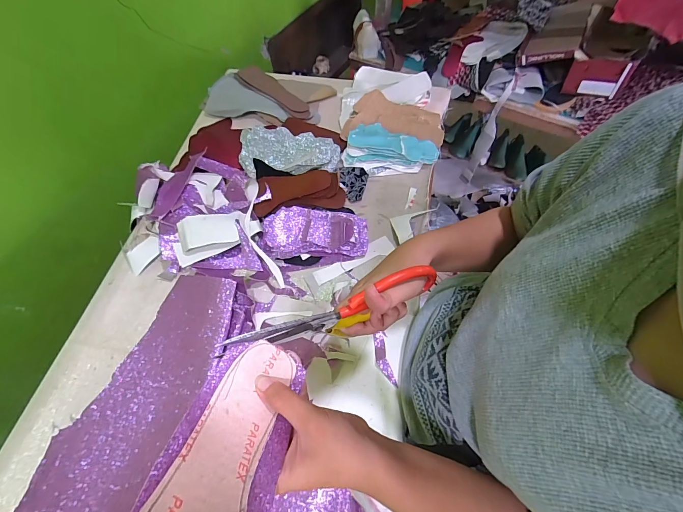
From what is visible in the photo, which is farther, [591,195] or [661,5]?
[661,5]

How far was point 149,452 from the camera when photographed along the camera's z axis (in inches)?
17.22

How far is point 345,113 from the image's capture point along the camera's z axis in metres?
0.799

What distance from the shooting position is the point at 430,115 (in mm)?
742

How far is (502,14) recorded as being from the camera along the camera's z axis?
1.080 meters

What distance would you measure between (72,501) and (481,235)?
621 mm

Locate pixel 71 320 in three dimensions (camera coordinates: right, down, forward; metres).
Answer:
(-0.883, 0.211, 1.055)

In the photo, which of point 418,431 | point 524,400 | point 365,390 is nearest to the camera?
point 524,400

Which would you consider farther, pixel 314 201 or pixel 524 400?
pixel 314 201

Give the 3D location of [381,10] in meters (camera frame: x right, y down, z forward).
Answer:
(0.147, -0.903, 1.186)

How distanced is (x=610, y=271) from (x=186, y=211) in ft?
2.143

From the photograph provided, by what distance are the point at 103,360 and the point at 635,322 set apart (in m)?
0.711

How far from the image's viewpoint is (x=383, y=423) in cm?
49.0

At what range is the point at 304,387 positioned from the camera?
0.271 m

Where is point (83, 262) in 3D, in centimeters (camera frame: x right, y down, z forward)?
(-83.1, 2.0, 103.7)

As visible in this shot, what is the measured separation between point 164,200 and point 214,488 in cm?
58.3

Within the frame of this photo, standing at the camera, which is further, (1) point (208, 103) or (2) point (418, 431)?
(1) point (208, 103)

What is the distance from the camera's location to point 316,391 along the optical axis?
1.704ft

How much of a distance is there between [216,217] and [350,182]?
0.944 ft

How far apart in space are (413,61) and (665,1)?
24.58 inches

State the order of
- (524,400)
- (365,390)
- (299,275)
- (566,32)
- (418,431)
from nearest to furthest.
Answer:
(524,400) < (418,431) < (365,390) < (299,275) < (566,32)

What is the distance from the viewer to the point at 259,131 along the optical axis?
73.5 centimetres

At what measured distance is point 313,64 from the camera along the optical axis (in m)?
1.643
